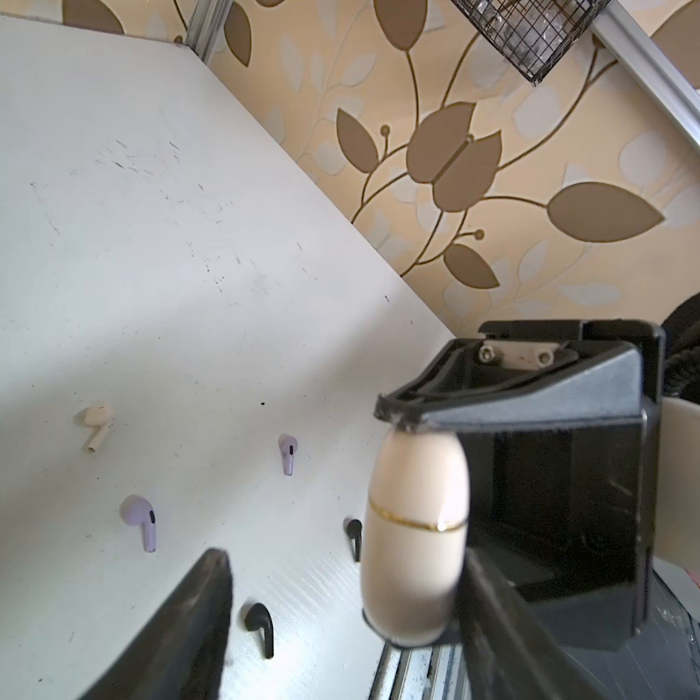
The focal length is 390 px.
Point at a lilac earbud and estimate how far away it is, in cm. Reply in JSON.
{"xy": [138, 514], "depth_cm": 25.6}
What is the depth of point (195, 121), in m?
0.554
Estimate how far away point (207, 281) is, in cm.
40.6
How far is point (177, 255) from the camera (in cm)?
40.0
